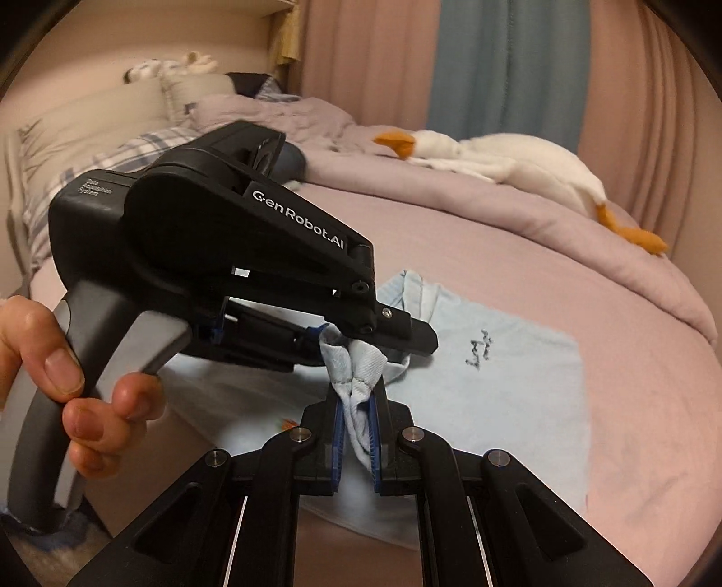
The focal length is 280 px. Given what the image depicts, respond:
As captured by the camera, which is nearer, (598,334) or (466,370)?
(466,370)

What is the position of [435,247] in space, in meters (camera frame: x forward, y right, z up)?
(0.396, 0.110, 0.091)

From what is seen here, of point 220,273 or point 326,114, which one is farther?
point 326,114

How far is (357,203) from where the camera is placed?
535 mm

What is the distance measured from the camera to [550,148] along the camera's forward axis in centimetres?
52.6

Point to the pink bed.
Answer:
(632,343)

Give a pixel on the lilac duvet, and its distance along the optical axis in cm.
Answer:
(451, 212), 52.7 cm

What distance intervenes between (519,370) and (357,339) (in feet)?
0.427

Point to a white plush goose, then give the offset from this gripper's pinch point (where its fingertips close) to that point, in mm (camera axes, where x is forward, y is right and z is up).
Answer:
(510, 163), offset (423, 372, 400)

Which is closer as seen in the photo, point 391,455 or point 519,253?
point 391,455

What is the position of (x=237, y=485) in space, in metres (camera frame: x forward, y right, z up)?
(0.063, -0.036, -0.051)

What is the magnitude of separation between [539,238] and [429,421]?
0.487m

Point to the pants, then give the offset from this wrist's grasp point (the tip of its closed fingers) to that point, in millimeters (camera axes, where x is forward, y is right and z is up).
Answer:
(506,398), offset (32, 95, -23)

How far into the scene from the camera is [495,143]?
1.993 feet

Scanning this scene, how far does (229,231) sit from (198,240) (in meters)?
0.011

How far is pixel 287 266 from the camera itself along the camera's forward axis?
0.275 feet

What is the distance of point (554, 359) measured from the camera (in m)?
0.186

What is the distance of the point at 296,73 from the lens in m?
1.155

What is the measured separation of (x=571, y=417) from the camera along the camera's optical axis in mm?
148

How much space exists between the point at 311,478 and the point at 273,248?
2.64 inches

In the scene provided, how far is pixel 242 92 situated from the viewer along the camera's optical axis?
35.57 inches
